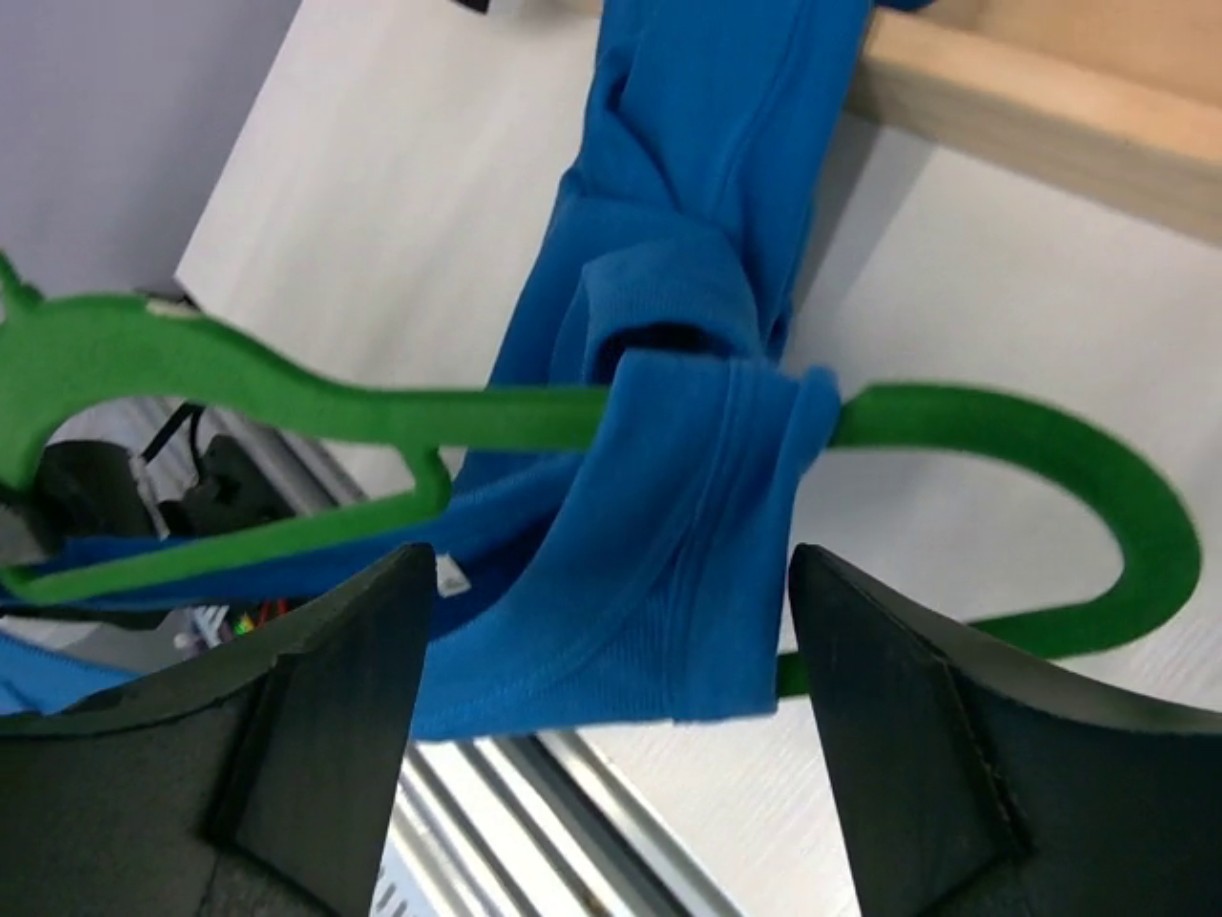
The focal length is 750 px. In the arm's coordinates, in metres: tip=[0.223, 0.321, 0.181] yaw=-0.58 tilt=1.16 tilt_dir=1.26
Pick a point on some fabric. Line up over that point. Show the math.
Fabric: pixel (625, 564)
Spot straight below the gripper: (609, 564)
Error right in the image ~ 0.004 m
Error up in the image ~ -0.001 m
Image right, in the arm's axes = (cos(yaw), sin(yaw)) = (cos(-0.58), sin(-0.58)) = (0.836, -0.548)
Image up, in the arm's axes = (-sin(yaw), cos(yaw)) = (0.548, 0.836)
Move = error right * image right + error up * image up = 0.004 * (0.836, -0.548) + (-0.001) * (0.548, 0.836) = (0.003, -0.003) m
Goal = tip + move = (0.223, 0.321) + (0.003, -0.003) = (0.226, 0.318) m
Distance to move = sqrt(0.003**2 + (-0.003)**2) = 0.004 m
Lined up already (within 0.02 m)? 0.004 < 0.02, so yes
